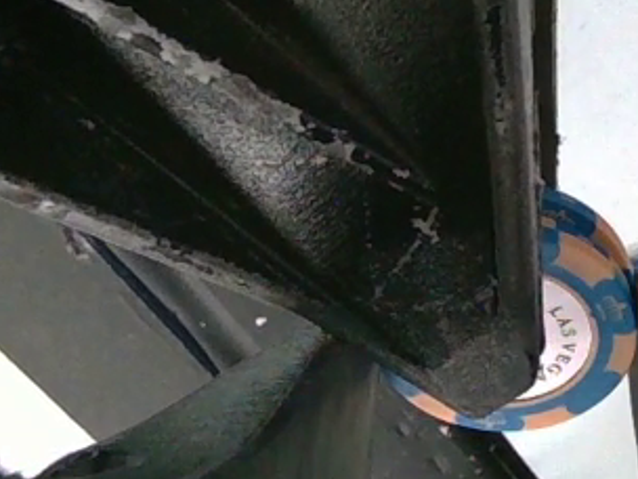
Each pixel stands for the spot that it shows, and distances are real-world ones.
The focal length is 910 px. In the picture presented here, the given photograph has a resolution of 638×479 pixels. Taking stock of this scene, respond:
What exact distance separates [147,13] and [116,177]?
2.2 centimetres

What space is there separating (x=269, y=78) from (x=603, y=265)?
0.202 ft

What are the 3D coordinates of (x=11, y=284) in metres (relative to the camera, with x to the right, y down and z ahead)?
(-0.110, 0.016, 0.364)

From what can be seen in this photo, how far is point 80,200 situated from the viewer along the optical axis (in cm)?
9.7

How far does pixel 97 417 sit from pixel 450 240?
31.6 cm

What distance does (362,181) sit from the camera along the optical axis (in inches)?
3.73

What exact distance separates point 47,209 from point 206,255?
1.6cm

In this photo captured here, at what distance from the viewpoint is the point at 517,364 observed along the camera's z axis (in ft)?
0.339

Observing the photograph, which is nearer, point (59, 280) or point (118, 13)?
point (118, 13)

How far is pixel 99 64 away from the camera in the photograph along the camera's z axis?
9.5 cm

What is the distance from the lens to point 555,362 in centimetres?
9.7

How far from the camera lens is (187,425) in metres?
0.094

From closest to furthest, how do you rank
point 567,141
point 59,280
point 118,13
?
point 118,13 < point 567,141 < point 59,280

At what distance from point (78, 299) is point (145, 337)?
28mm

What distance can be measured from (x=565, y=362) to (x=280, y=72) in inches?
1.71

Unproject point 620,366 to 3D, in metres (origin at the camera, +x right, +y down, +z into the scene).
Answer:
(0.044, 0.019, 0.129)

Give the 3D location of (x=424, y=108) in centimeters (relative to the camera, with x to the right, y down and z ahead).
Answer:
(1.0, -1.3, 8.8)

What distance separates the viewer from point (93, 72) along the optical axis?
3.77 inches

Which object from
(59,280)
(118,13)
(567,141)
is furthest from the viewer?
(59,280)

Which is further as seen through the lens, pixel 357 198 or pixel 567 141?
pixel 567 141

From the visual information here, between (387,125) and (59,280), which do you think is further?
(59,280)

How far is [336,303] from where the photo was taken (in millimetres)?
106

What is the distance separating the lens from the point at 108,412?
388 mm
